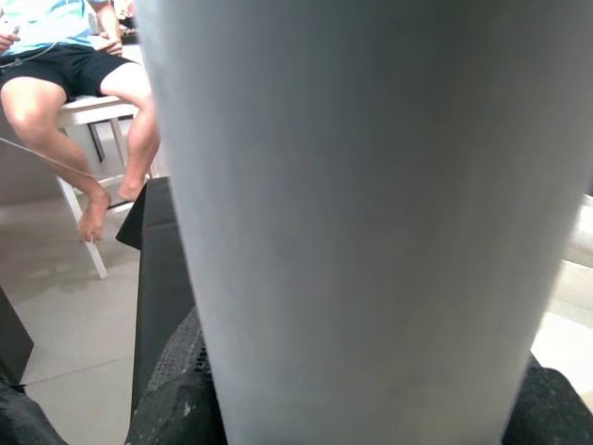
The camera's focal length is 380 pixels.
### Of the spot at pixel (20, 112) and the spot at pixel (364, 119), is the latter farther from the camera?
No.

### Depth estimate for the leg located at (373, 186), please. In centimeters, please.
Approx. 4.5 cm.

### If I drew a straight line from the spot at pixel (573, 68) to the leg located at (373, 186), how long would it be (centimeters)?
Approx. 2.5 cm.

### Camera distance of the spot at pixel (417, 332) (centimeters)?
Approx. 5.4 cm.

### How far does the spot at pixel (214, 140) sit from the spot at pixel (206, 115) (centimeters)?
Approx. 0.3 cm.

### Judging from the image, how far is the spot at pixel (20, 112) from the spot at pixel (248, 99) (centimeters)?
Approx. 124.6 cm.

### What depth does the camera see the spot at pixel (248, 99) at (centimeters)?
Approx. 4.4 cm.

